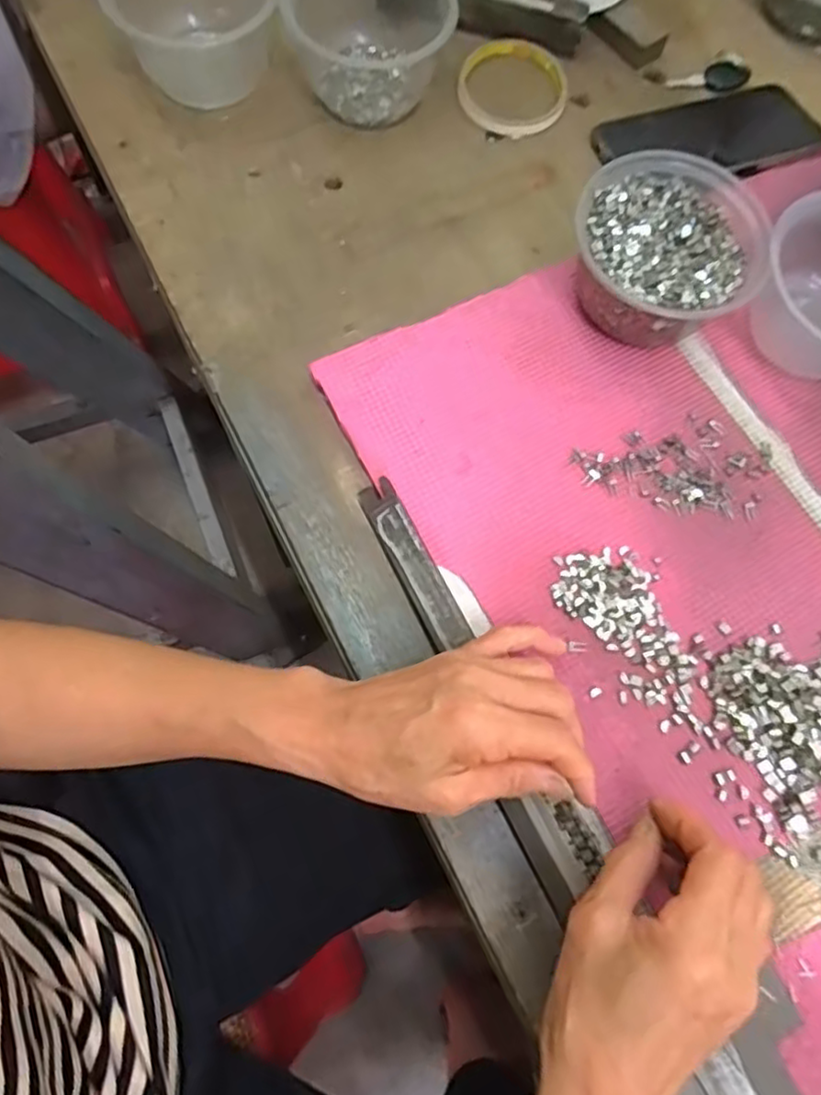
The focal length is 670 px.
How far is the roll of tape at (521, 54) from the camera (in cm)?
50.9
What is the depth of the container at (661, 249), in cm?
42.0
